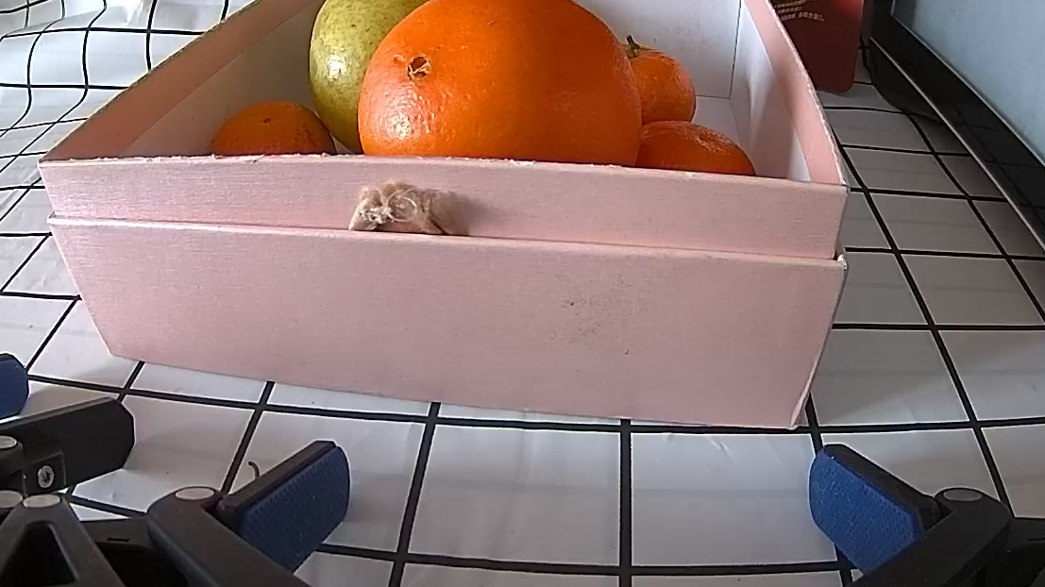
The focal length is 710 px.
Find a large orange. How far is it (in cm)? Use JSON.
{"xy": [494, 73], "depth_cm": 14.6}
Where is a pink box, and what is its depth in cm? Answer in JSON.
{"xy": [594, 290], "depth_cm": 14.3}
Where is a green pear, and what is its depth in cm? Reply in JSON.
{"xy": [352, 21], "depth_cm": 20.6}
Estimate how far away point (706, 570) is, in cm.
13.8
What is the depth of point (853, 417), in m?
0.170
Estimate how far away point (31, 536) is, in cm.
6.3
